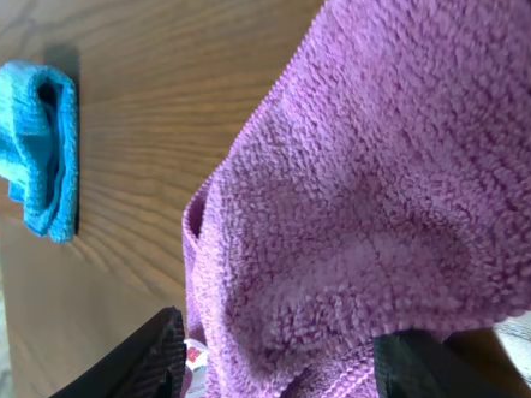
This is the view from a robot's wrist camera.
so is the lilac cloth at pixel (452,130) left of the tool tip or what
No.
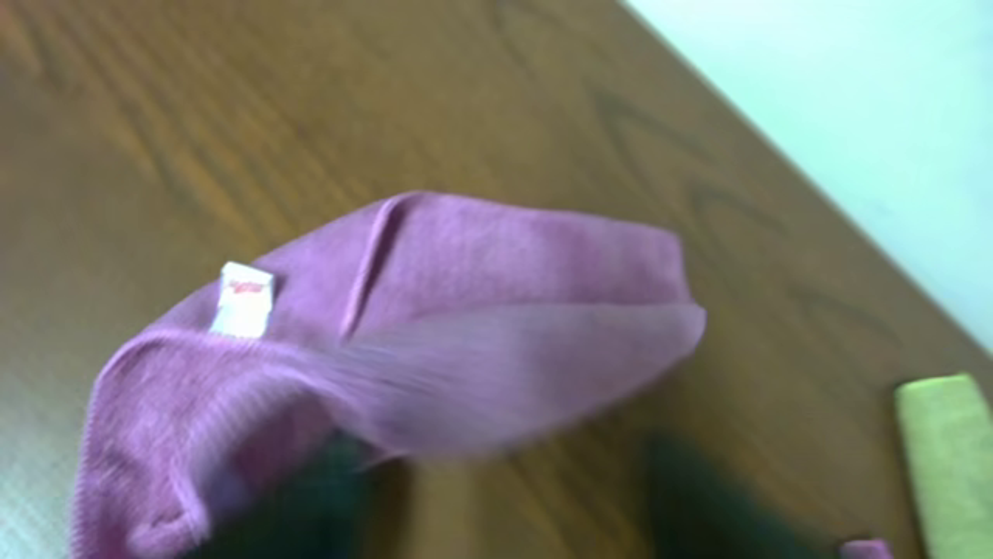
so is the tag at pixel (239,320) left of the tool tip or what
Yes.
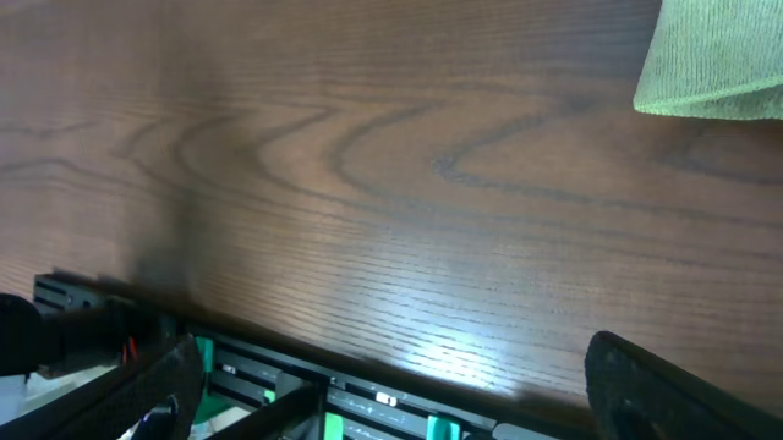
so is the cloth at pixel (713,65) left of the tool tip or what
No.
